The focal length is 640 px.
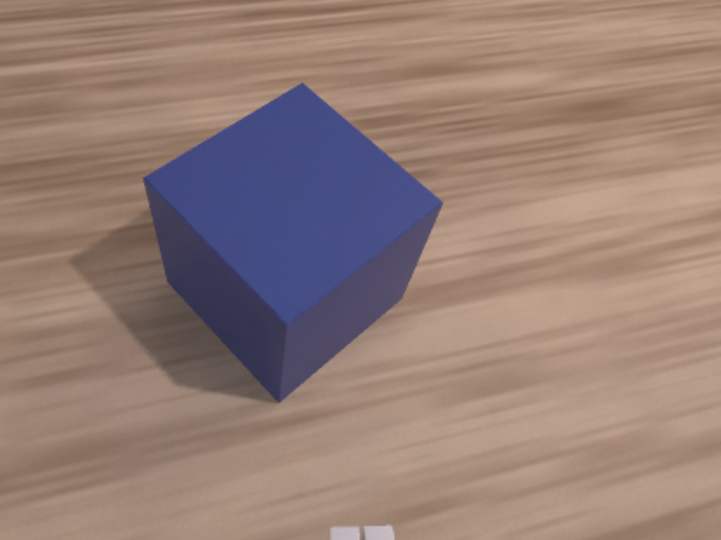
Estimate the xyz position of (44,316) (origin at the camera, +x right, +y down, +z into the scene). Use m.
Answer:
(-0.102, 0.015, 0.202)

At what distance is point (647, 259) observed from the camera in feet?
0.818

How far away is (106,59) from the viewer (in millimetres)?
262

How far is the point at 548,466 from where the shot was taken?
7.97 inches

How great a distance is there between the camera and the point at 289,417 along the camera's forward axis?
0.198 meters

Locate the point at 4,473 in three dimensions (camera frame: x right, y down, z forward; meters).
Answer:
(-0.102, 0.058, 0.177)

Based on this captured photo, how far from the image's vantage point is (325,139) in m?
0.182

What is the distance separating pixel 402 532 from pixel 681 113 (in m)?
0.222

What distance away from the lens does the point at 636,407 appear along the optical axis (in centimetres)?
21.7

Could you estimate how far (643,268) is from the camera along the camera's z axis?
247mm

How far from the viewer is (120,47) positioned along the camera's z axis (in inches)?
10.51

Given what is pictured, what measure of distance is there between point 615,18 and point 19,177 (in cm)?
27.9

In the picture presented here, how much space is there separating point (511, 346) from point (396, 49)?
0.146 meters

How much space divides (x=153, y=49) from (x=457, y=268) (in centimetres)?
15.7
